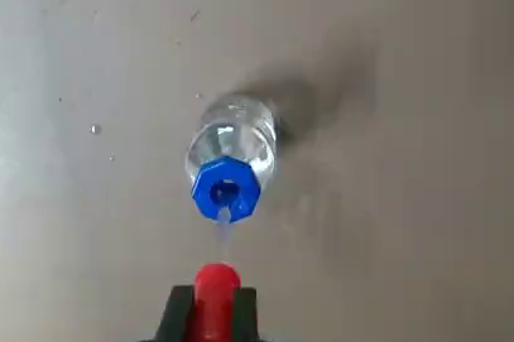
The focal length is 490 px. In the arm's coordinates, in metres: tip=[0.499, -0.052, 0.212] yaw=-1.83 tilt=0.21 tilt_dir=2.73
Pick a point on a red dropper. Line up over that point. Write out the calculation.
Red dropper: at (212, 314)
Spot straight below the gripper: (216, 310)
Gap right in the image ≈ 0.000 m
Gap up in the image ≈ 0.008 m
Image right, in the arm's axes = (cos(yaw), sin(yaw)) = (cos(-1.83), sin(-1.83)) = (-0.256, -0.967)
Image up, in the arm's axes = (-sin(yaw), cos(yaw)) = (0.967, -0.256)
Move = gap right × image right + gap up × image up = 0.000 × (-0.256, -0.967) + 0.008 × (0.967, -0.256) = (0.008, -0.002) m
Target = tip + move = (0.499, -0.052) + (0.008, -0.002) = (0.507, -0.054) m
Length of the move = √(0.008² + (-0.002)²) = 0.008 m
Lined up to begin with (within 0.02 m)? 0.008 < 0.02, so yes
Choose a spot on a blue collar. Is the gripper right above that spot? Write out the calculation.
Blue collar: at (224, 191)
Spot straight below the gripper: (216, 310)
Gap right in the image ≈ -0.006 m
Gap up in the image ≈ -0.010 m (as if seen from straight overhead; perspective puts the point's pixel above the landing spot)
Image right, in the arm's axes = (cos(yaw), sin(yaw)) = (cos(-1.83), sin(-1.83)) = (-0.256, -0.967)
Image up, in the arm's axes = (-sin(yaw), cos(yaw)) = (0.967, -0.256)
Move = gap right × image right + gap up × image up = -0.006 × (-0.256, -0.967) + (-0.010) × (0.967, -0.256) = (-0.008, 0.008) m
Target = tip + move = (0.499, -0.052) + (-0.008, 0.008) = (0.491, -0.044) m
Length of the move = √((-0.008)² + 0.008²) = 0.011 m
Lined up (within 0.02 m)? 0.011 < 0.02, so yes
